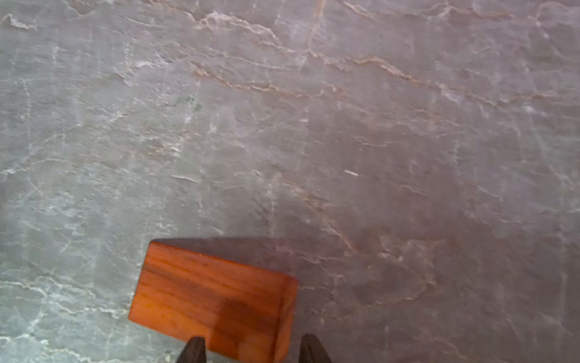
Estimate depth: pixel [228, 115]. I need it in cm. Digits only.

13.9

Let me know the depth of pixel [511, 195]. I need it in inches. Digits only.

6.3

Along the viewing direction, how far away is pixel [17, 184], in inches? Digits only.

4.4

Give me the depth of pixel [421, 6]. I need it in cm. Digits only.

17.9

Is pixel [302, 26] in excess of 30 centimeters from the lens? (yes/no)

No.

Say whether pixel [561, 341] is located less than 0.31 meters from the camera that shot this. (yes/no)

Yes.

